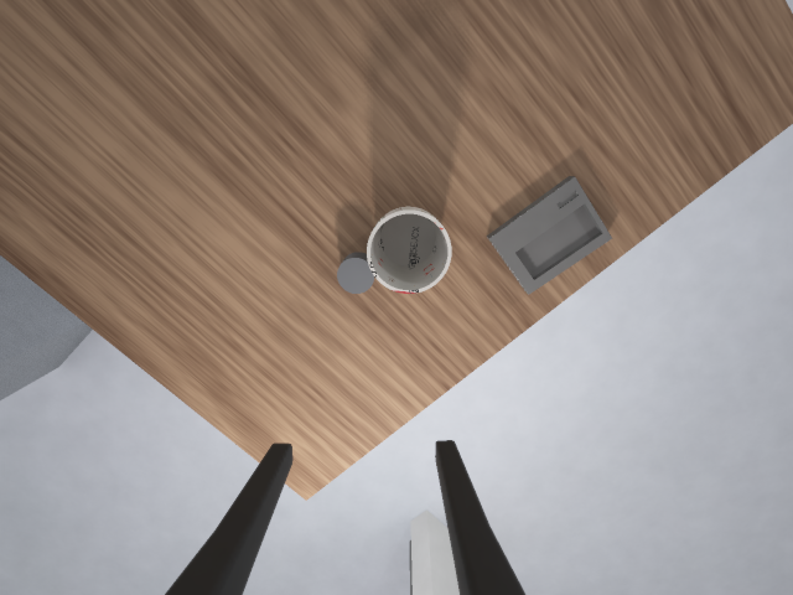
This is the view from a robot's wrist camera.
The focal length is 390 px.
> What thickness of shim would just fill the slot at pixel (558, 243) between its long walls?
4.1 cm
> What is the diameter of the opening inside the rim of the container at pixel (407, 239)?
7.5 cm
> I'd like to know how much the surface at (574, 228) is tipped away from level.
0°
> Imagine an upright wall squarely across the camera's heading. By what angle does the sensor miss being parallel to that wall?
72°
